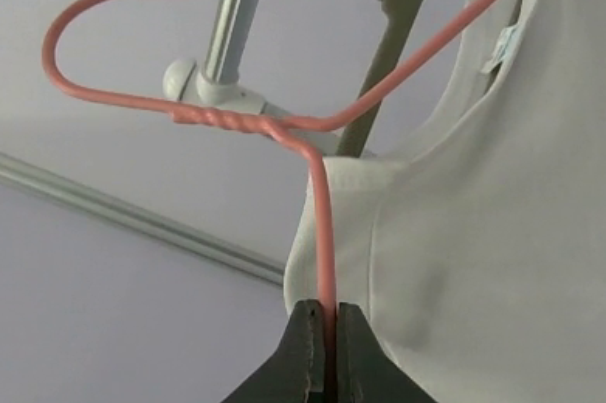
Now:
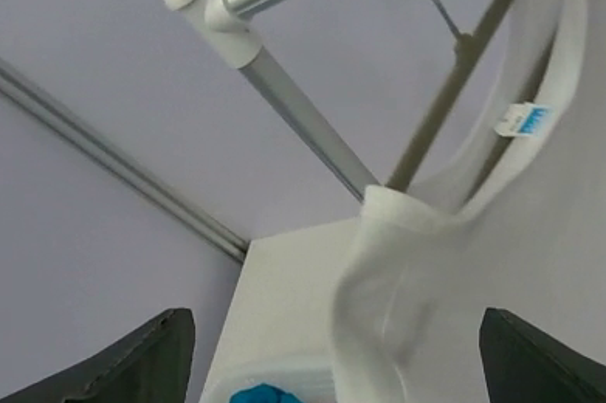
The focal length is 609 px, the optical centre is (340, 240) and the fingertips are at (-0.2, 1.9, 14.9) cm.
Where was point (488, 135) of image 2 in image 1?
[476, 79]
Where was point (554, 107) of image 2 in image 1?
[524, 16]
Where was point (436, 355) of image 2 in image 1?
[469, 329]
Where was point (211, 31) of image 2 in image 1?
[211, 106]
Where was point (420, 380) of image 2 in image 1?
[457, 361]
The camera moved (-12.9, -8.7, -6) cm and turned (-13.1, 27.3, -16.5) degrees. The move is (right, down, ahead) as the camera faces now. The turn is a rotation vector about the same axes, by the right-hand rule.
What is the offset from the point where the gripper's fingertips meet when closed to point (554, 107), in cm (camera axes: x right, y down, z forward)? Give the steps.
Same point in image 1: (524, 16)
Lens distortion: small
Corrected for the turn = (524, 16) rotated by (13.1, -27.3, 16.5) degrees = (314, -117)
Shift in x = 314 - 554 = -240 px
Pixels from centre = 314 - 340 = -26 px
Depth = (focal length * move right - pixels from centre * move ahead) / shift = (609 * (-12.9) - (-26) * (-6)) / (-240) = (-7856.1 - 156) / (-240) = -8012.1 / (-240) = 33.4 cm
Right of the camera = (x - centre x) * depth / focal length = (554 - 340) * 33.4 / 609 = 11.7 cm
Down from the camera = (y - centre y) * depth / focal length = (107 - 240) * 33.4 / 609 = -7.3 cm
Offset = (right, down, depth) - fingertips = (11.7, -7.3, 33.4) - (-0.2, 1.9, 14.9) = (11.9, -9.2, 18.5) cm
Is that point where the fingertips would close? no
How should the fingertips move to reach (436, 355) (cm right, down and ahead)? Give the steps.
Same point in image 1: (469, 329)
Lens distortion: small
Corrected for the turn = (469, 329) rotated by (13.1, -27.3, 16.5) degrees = (165, 179)
Shift in x = 165 - 436 = -271 px
Pixels from centre = 165 - 340 = -175 px
Depth = (focal length * move right - pixels from centre * move ahead) / shift = (609 * (-12.9) - (-175) * (-6)) / (-271) = (-7856.1 - 1050) / (-271) = -8906.1 / (-271) = 32.9 cm
Right of the camera = (x - centre x) * depth / focal length = (436 - 340) * 32.9 / 609 = 5.2 cm
Down from the camera = (y - centre y) * depth / focal length = (355 - 240) * 32.9 / 609 = 6.2 cm
Offset = (right, down, depth) - fingertips = (5.2, 6.2, 32.9) - (-0.2, 1.9, 14.9) = (5.4, 4.3, 18.0) cm
Is that point where the fingertips would close? no
